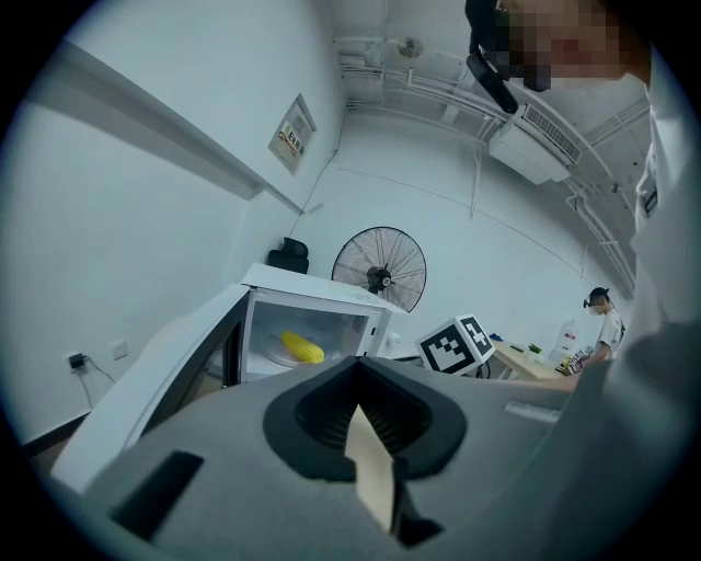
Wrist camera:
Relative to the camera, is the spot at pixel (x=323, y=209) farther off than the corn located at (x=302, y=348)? yes
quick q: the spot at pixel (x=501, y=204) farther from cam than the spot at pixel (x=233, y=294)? yes
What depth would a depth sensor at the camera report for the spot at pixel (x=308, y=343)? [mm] 432
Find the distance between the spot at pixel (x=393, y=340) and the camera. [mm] 438
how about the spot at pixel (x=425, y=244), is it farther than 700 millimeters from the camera yes
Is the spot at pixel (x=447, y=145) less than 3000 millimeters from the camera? yes
